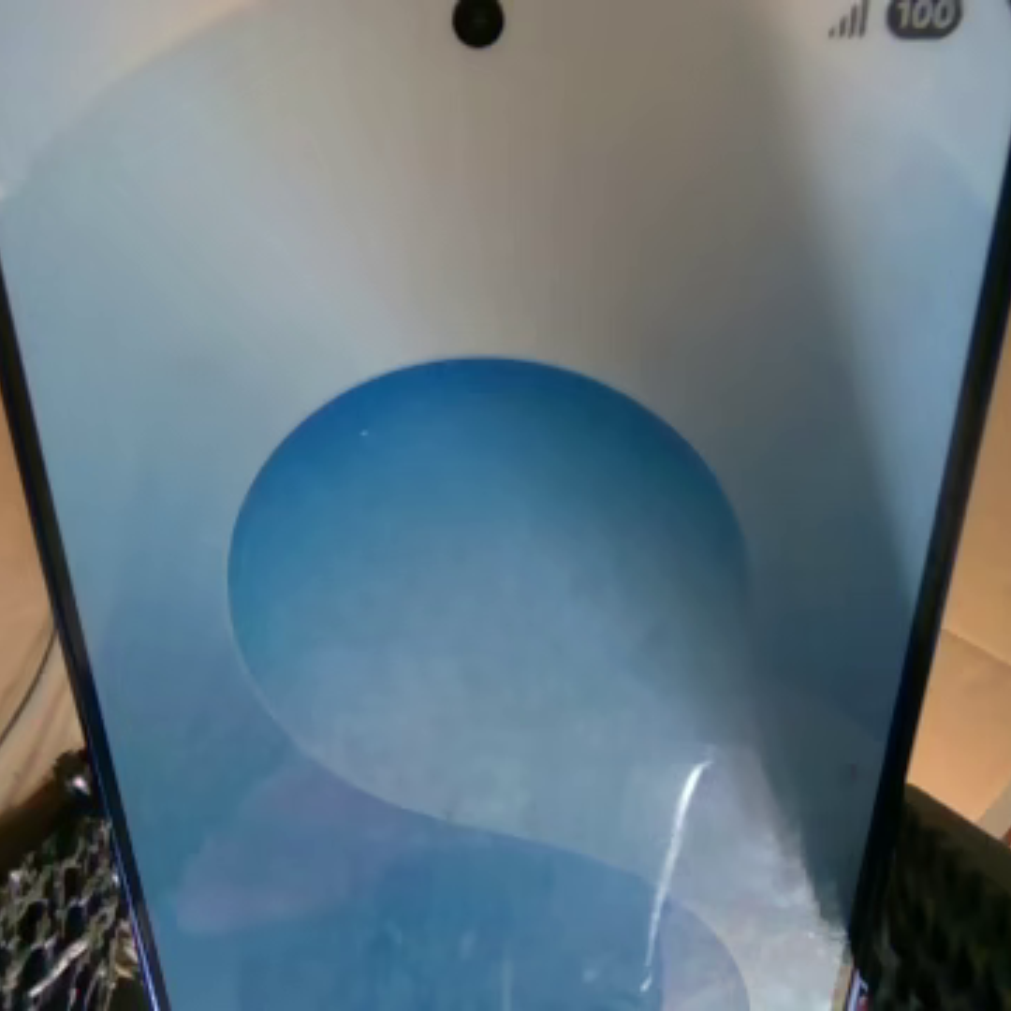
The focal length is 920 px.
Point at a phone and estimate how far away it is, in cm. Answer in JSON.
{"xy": [495, 290], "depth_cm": 6.6}
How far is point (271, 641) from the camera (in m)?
0.077
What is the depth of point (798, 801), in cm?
8.1
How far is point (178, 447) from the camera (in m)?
0.071
